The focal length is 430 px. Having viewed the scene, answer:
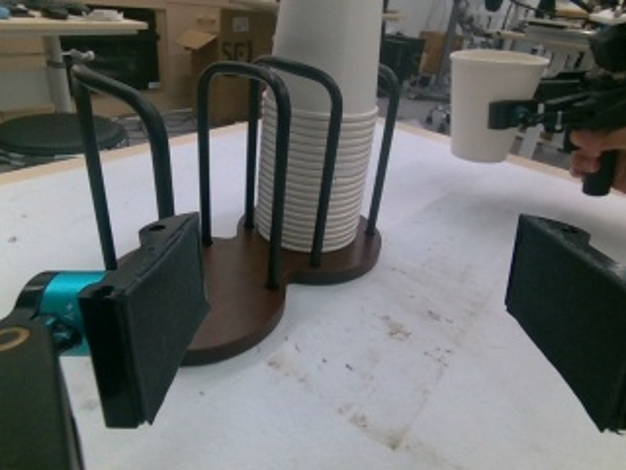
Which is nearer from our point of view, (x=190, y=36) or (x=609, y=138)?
(x=609, y=138)

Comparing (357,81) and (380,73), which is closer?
(357,81)

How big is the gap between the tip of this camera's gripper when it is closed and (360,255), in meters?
0.186

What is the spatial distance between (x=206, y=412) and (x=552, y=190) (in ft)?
1.513

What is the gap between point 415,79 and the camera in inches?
168.91

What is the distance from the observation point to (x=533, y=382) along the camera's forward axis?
0.736 ft

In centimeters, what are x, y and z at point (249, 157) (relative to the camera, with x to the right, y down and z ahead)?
(-4.3, -5.2, 28.8)

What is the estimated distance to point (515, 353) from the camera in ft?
0.797

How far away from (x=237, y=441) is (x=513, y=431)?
0.127 meters

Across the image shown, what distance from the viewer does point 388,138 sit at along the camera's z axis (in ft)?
0.941

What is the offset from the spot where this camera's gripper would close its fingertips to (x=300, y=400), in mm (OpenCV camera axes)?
(-17, 70, 86)

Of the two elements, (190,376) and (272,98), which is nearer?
(190,376)

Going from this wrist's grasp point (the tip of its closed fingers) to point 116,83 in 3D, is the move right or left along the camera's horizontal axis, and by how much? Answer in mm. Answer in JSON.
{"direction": "left", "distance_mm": 82}

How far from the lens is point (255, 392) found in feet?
0.659

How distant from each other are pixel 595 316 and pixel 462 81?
35.3 centimetres

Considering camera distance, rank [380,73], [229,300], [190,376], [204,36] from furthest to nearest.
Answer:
[204,36] > [380,73] > [229,300] > [190,376]

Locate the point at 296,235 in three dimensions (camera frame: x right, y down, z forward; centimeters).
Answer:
(-1.1, 0.1, 28.6)

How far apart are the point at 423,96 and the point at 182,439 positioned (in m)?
3.877

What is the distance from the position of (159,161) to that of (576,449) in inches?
8.66

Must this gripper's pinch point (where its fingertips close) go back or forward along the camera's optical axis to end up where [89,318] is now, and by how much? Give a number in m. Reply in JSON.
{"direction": "back", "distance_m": 0.047}

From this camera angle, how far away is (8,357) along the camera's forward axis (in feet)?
0.194

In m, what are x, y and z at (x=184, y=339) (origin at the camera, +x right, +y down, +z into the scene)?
(-0.027, 0.022, 0.091)

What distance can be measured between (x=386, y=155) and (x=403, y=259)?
0.080m

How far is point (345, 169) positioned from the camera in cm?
26.6

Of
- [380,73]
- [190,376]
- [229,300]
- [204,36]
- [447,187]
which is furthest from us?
[204,36]

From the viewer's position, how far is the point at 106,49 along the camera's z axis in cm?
244.0

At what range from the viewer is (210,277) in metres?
0.259
